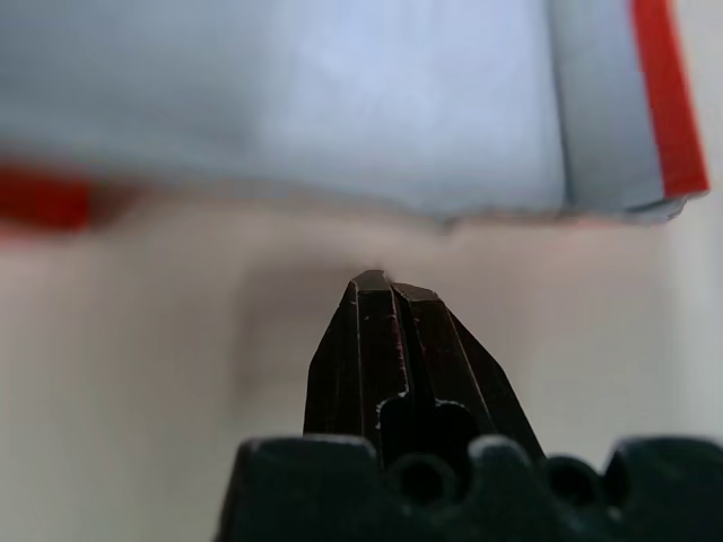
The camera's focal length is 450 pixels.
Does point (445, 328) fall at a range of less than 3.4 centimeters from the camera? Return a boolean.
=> False
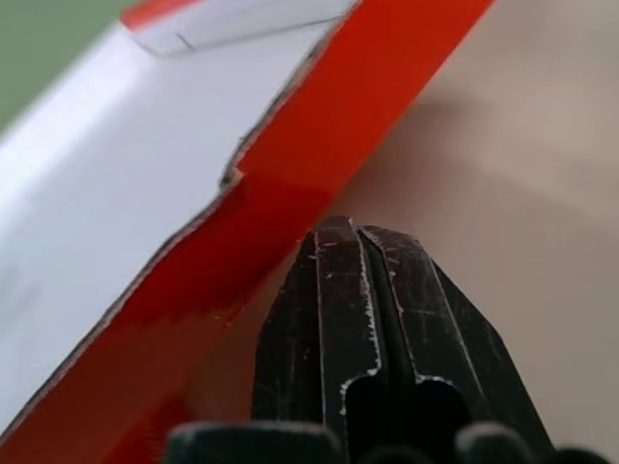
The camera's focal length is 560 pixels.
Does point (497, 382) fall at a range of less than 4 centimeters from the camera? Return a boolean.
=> False
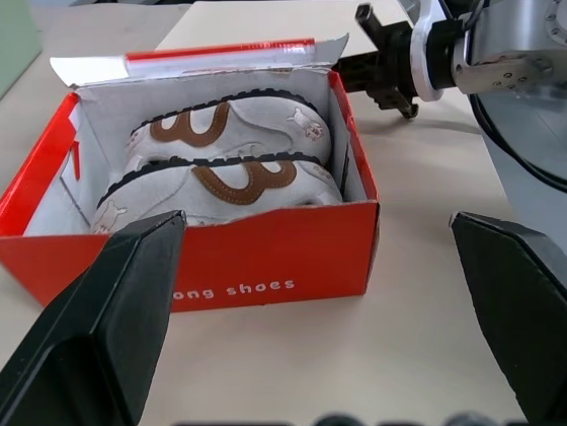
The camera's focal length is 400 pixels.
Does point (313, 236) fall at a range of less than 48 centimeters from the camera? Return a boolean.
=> True
